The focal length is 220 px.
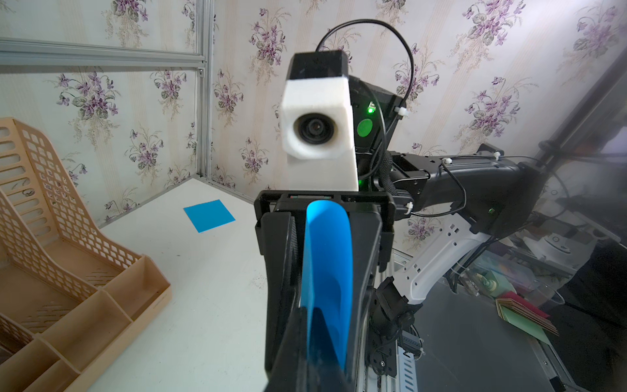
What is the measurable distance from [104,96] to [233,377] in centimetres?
64.9

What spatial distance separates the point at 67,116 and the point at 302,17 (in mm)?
616

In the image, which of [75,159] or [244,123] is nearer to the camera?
[75,159]

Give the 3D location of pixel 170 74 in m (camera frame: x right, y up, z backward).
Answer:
(-0.418, 0.333, -0.658)

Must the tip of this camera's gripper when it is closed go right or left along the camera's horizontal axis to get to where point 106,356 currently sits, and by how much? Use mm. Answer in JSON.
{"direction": "left", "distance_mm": 331}

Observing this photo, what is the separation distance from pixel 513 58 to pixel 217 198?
3.036ft

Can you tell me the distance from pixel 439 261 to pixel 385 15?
0.585 meters

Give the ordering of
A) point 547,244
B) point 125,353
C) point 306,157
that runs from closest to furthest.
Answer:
1. point 306,157
2. point 125,353
3. point 547,244

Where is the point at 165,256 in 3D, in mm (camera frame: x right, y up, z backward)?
(-368, -151, -560)

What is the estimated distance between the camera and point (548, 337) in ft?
2.241

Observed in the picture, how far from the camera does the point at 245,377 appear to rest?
1.349 feet

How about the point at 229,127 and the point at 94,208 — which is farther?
the point at 229,127

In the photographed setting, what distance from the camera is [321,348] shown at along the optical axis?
0.228ft

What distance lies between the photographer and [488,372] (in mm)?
548

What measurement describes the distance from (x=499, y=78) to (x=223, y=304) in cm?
85.1

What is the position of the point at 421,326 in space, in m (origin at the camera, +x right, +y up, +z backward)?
(0.306, -0.341, -0.598)

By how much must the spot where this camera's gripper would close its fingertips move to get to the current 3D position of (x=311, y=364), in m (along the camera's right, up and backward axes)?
(0.000, 0.004, 0.032)

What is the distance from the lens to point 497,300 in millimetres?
734

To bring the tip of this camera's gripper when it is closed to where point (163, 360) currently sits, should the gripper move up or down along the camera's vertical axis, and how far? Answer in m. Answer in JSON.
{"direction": "down", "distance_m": 0.234}

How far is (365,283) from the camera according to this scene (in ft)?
0.350

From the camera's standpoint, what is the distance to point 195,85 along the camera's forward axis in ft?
2.483

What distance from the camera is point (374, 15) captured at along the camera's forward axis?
23.04 inches

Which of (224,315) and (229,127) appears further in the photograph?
(229,127)

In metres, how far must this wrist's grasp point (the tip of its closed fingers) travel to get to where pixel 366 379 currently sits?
0.501

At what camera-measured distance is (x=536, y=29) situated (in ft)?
1.640

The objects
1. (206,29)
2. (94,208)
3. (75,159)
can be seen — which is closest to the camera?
(75,159)

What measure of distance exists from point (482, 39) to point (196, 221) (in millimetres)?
900
